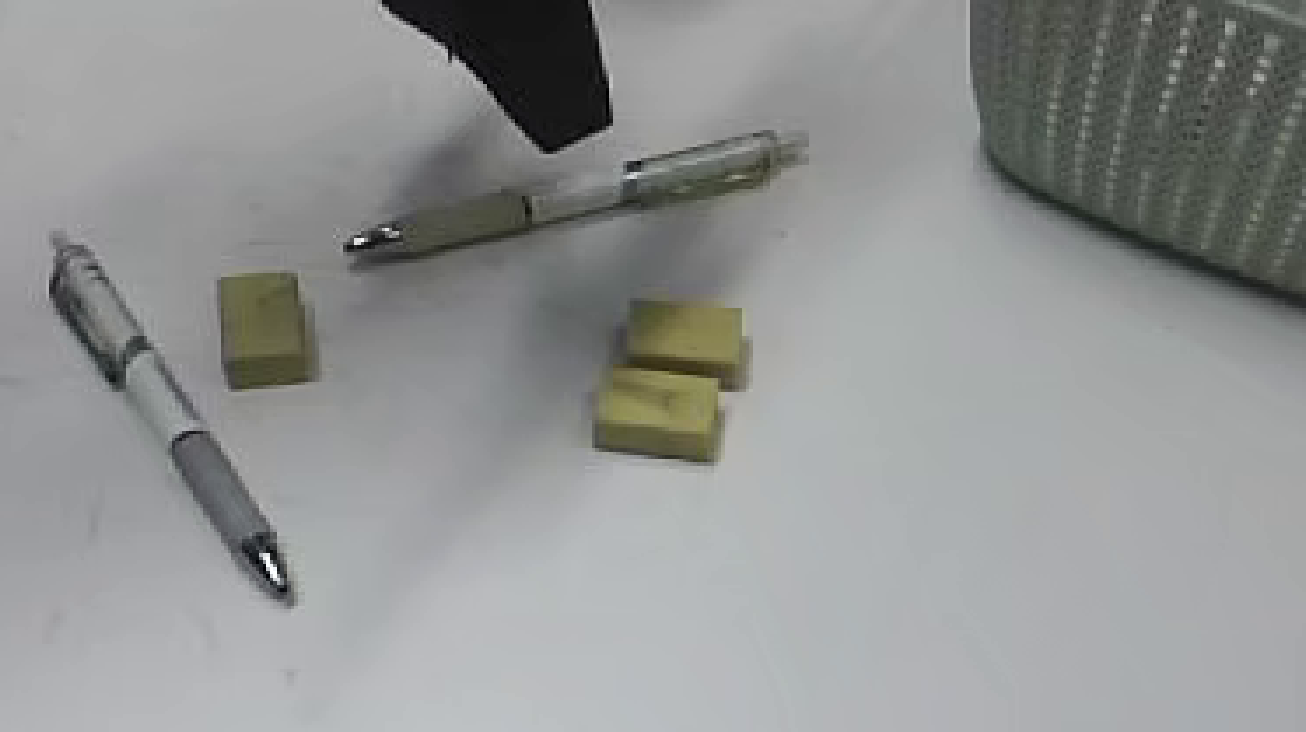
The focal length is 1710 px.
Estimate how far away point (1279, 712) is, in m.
0.407
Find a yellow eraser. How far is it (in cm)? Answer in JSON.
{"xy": [649, 415], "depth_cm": 44.1}
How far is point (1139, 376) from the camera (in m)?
0.475
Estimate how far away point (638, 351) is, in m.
0.457
